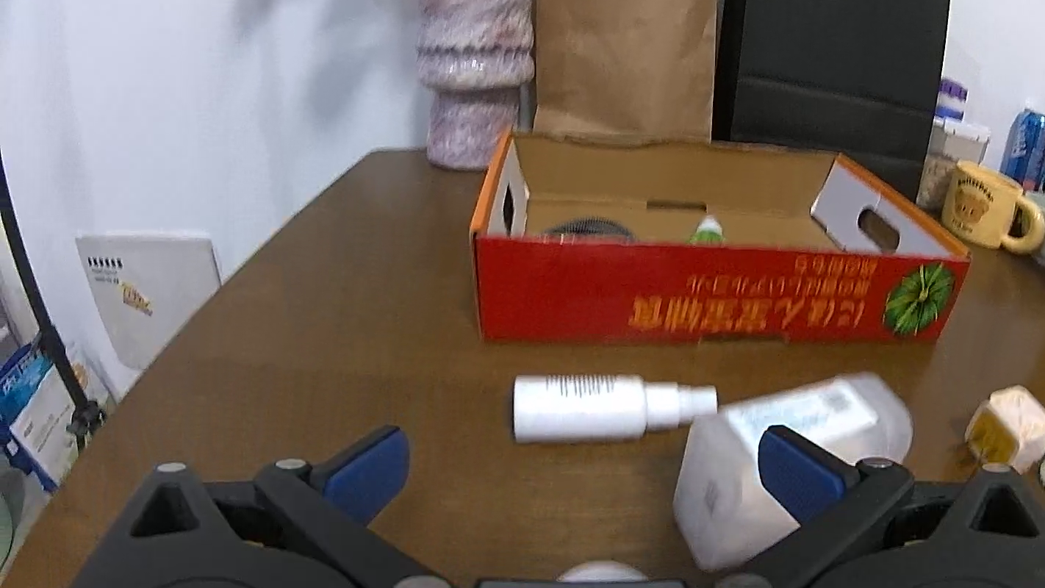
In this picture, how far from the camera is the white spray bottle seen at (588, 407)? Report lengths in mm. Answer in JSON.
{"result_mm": 244}

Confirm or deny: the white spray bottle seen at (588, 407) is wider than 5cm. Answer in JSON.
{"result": false}

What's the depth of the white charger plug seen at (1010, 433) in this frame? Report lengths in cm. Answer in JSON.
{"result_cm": 21.9}

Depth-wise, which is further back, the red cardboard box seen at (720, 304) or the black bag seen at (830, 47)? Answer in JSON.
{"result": "black bag"}

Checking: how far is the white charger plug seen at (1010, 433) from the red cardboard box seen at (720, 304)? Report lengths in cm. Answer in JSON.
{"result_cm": 18.7}

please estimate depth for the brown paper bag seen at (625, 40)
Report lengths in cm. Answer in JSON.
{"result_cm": 56.1}

